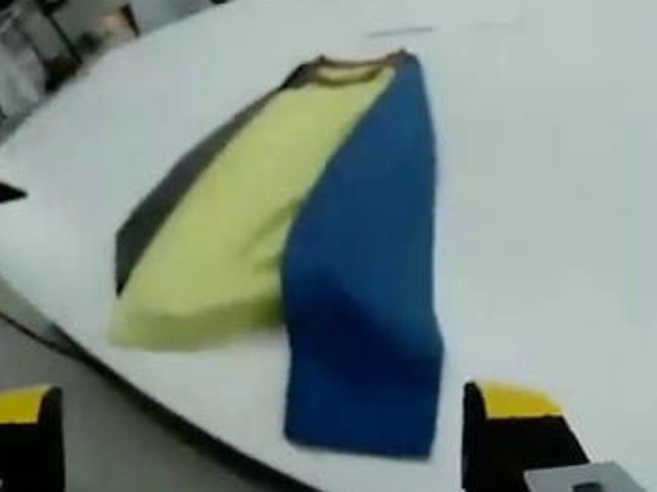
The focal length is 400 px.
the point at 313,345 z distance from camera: 24 centimetres.
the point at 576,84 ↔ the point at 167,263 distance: 44 centimetres.
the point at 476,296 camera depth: 24 centimetres.
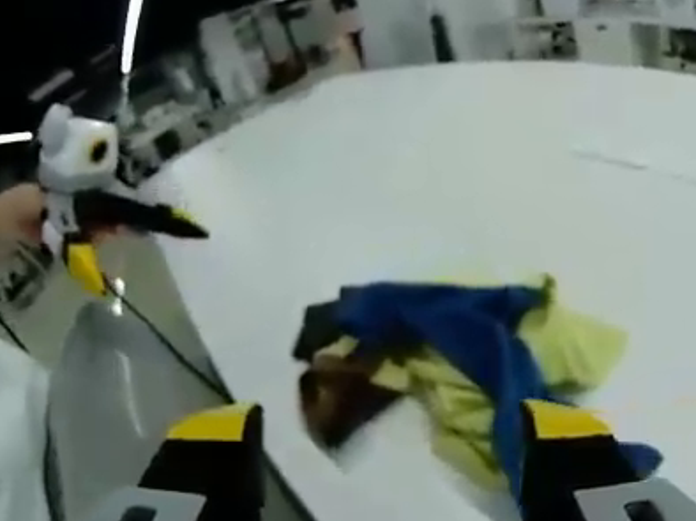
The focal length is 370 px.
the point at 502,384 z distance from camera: 21 centimetres.
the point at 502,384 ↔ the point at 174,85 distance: 641 centimetres.
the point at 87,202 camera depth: 31 centimetres.
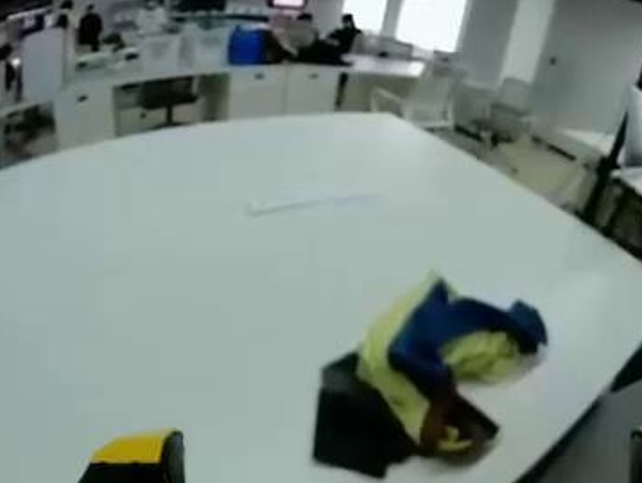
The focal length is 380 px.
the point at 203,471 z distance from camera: 29 centimetres.
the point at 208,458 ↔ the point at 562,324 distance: 51 centimetres.
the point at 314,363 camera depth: 41 centimetres.
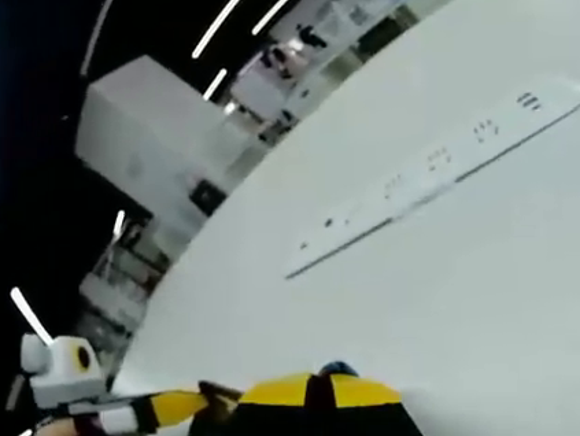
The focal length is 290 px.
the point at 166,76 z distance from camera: 301 centimetres.
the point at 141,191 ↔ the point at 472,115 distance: 336 centimetres.
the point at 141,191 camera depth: 300 centimetres.
